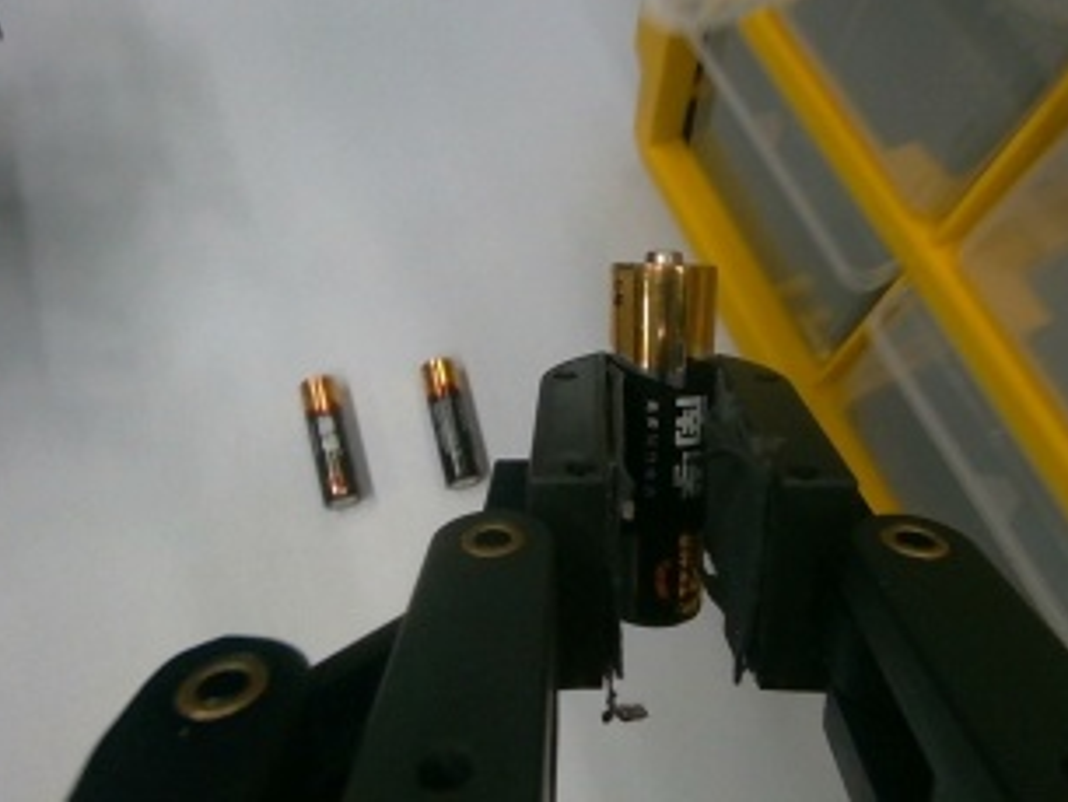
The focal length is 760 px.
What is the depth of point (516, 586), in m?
0.06
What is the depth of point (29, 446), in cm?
28.8
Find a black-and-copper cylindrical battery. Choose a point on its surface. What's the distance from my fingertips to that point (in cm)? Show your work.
Where the fingertips would meet: at (643, 425), depth: about 11.2 cm
Black-and-copper cylindrical battery: at (660, 285), depth: about 8.7 cm
Ahead = object depth - fingertip depth = 8.7 - 11.2 = -2.5 cm
Right of the fingertips: about 0.0 cm
Down from the fingertips: about -1.7 cm
Distance = sqrt(ahead^2 + right^2 + down^2) = sqrt((-2.5)^2 + 0.0^2 + (-1.7)^2) = 3.0 cm
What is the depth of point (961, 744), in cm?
4.9
